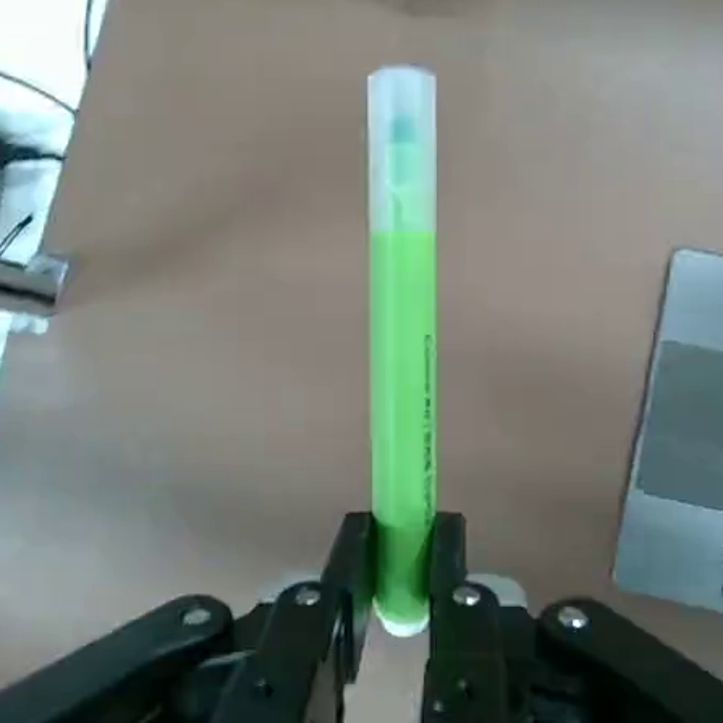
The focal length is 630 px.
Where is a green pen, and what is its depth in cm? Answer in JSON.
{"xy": [401, 93], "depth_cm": 13.6}
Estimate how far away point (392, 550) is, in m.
0.142
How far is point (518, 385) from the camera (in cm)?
56.7
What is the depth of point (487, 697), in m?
0.077
